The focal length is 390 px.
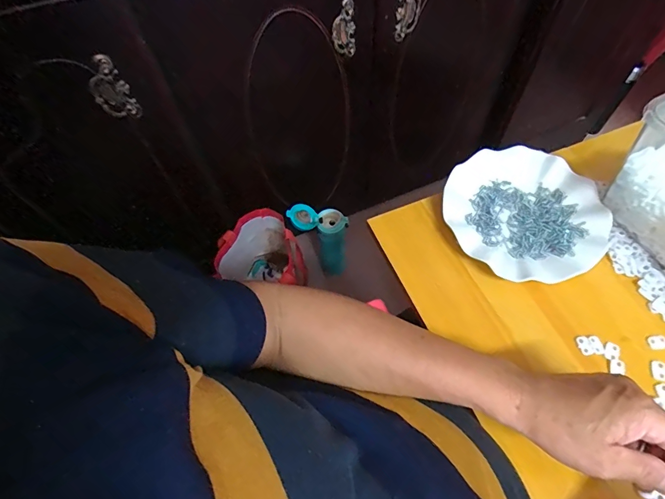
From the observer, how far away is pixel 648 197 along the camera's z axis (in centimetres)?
39.8

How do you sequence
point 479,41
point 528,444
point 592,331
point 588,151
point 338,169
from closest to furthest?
point 528,444, point 592,331, point 588,151, point 479,41, point 338,169

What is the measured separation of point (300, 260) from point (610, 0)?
0.791m

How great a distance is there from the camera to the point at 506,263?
42.2 centimetres

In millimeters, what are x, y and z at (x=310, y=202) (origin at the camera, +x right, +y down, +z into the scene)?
(-51, -109, 933)

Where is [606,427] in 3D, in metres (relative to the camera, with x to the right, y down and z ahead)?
(0.194, 0.126, 0.266)

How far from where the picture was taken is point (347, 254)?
1.095 m

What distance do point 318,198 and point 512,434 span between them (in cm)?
67.9

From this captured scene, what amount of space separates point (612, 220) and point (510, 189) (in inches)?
4.57

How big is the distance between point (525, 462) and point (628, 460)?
0.282 ft

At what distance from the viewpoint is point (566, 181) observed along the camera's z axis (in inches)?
18.66

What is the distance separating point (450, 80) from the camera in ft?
2.643

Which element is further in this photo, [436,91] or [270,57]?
[436,91]

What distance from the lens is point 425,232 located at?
0.462 metres

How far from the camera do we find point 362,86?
731 millimetres

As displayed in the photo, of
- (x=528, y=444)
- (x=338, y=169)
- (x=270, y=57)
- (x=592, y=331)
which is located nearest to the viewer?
(x=528, y=444)

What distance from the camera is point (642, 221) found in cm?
41.6

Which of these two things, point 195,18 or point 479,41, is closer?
point 195,18

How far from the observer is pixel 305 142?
81.3 centimetres

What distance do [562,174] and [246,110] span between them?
49.9cm

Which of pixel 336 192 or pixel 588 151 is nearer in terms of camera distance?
pixel 588 151

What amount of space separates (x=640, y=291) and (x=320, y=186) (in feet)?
2.105

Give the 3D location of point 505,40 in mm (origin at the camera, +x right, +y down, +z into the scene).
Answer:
(338, -404, 762)
